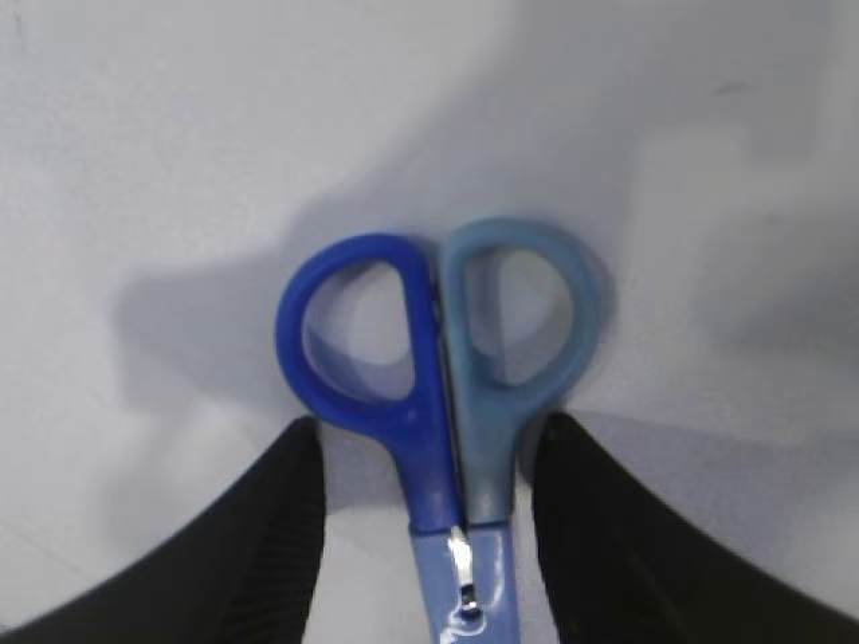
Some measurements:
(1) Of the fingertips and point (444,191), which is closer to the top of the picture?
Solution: point (444,191)
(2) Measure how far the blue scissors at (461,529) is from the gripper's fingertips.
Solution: 1.8 centimetres
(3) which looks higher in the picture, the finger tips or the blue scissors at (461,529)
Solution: the finger tips
